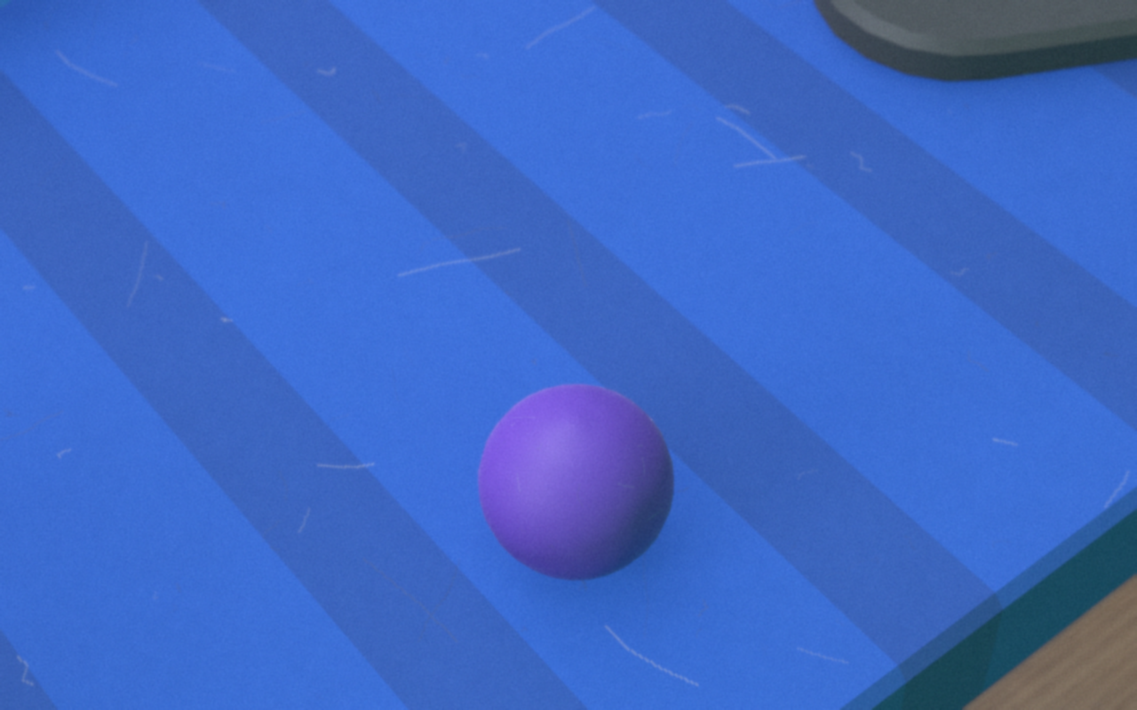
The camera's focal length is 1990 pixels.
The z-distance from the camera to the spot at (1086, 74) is 35.8 centimeters.
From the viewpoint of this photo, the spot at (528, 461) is 27.2 centimeters away.
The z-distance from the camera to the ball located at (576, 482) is 27.0 centimeters.
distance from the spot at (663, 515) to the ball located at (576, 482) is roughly 1.6 centimeters
